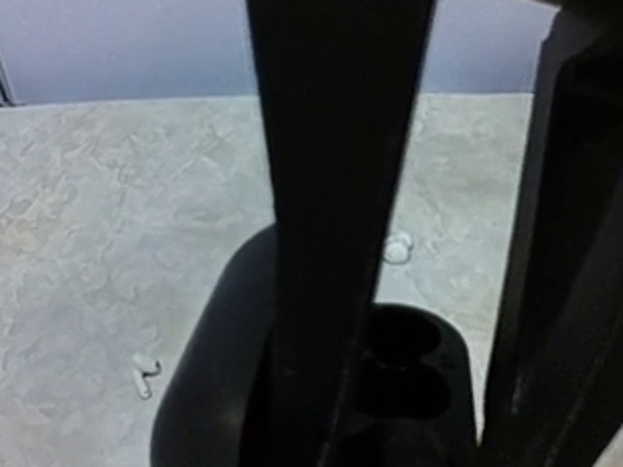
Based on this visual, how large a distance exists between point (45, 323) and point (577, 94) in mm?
464

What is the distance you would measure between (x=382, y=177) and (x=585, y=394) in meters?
0.028

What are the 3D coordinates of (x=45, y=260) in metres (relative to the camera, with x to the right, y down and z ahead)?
(-0.216, 0.023, 0.534)

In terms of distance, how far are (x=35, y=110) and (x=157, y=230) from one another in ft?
0.962

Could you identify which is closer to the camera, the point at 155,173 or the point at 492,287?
the point at 492,287

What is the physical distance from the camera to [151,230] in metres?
0.551

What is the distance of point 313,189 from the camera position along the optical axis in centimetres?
5.4

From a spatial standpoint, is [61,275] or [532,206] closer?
[532,206]

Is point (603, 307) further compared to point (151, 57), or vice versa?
point (151, 57)

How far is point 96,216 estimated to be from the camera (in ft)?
1.881

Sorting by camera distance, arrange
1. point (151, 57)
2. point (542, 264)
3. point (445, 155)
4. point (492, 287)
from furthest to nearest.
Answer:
point (151, 57) > point (445, 155) > point (492, 287) > point (542, 264)

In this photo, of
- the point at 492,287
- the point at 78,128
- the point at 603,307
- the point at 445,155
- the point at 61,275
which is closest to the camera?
the point at 603,307

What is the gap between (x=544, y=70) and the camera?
0.096 meters

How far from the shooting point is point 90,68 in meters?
0.782

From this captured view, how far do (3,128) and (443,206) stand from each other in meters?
0.489

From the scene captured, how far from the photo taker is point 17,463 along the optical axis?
39.2cm

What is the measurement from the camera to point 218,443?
0.216ft

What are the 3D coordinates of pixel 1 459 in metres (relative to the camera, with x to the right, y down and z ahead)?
(-0.198, 0.143, 0.394)

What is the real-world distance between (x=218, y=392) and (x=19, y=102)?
33.86 inches

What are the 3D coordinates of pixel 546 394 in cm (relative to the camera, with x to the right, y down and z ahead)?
(2.3, 1.6, 6.5)

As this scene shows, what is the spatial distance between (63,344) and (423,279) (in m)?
0.259

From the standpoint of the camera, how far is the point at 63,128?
69.4cm

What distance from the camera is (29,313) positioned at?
0.490 m
